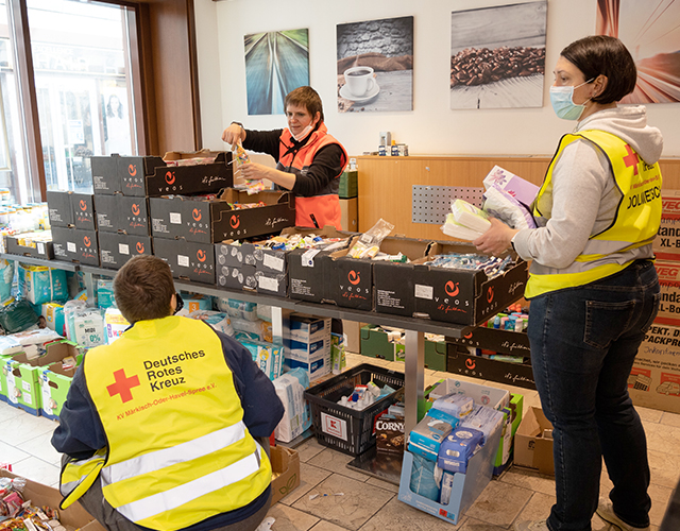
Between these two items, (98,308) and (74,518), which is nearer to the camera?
(74,518)

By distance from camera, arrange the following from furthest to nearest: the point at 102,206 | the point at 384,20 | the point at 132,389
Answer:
the point at 384,20
the point at 102,206
the point at 132,389

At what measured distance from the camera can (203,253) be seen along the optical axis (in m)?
3.05

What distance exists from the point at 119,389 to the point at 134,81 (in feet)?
17.1

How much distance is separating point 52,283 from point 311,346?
6.99 feet

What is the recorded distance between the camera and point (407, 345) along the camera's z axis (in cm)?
261

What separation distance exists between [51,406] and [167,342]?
2.11m

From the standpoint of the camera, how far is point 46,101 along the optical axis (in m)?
5.30

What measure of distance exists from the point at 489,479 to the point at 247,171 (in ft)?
6.23

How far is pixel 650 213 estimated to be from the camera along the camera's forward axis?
1.88 meters

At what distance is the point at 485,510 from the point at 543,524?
0.28 metres

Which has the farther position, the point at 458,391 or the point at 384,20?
the point at 384,20

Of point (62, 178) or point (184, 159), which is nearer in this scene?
point (184, 159)

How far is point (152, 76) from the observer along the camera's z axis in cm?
612

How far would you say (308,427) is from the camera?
312cm

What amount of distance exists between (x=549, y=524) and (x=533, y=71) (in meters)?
3.41

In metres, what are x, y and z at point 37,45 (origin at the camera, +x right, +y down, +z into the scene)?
(-2.62, -1.91, 5.16)

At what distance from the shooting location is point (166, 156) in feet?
11.3

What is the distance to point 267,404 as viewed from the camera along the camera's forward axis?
1871 millimetres

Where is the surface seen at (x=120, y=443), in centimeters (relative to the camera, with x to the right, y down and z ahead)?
(-59, 48, 160)

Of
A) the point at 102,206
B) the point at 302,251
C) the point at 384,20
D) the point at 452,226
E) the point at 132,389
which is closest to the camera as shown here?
the point at 132,389

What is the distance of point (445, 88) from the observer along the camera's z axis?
16.1 ft

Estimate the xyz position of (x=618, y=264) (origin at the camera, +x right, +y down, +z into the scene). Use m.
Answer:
(0.87, 0.00, 1.86)
